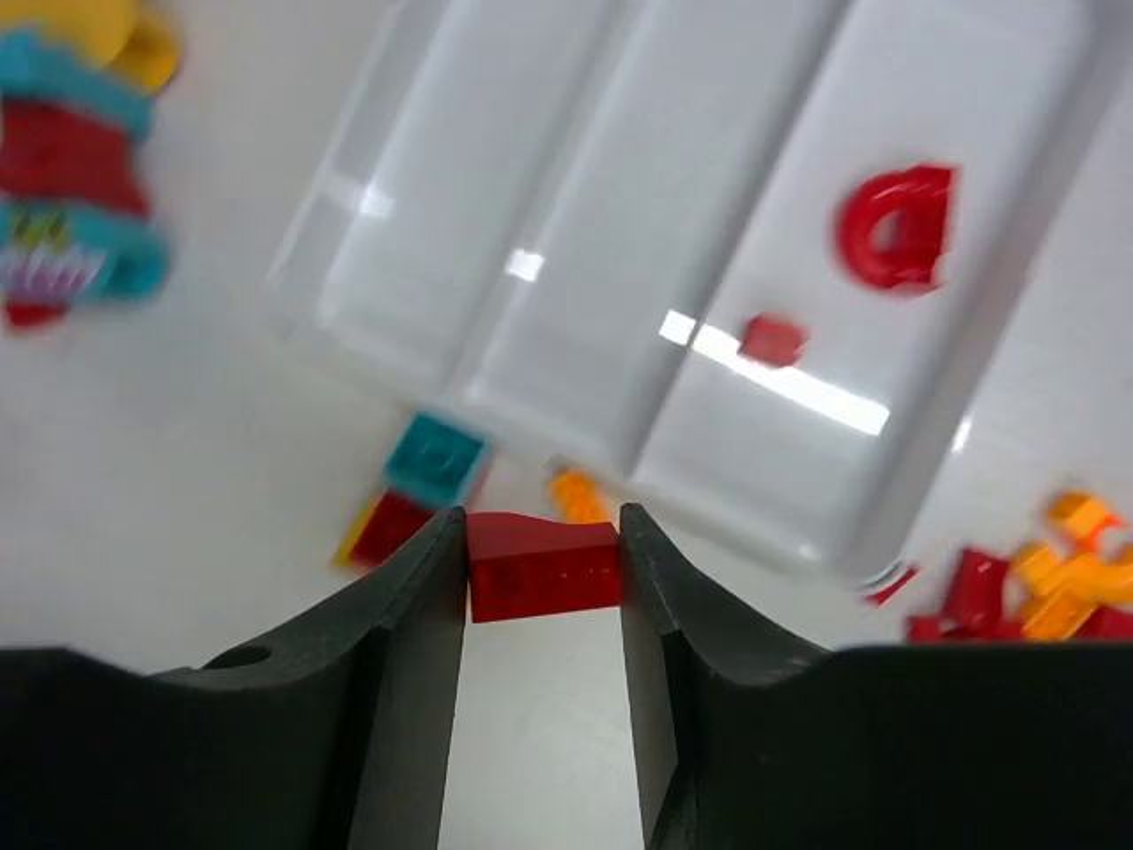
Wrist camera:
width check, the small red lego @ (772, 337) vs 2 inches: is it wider no
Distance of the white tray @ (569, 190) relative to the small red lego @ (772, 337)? roughly 4.2 inches
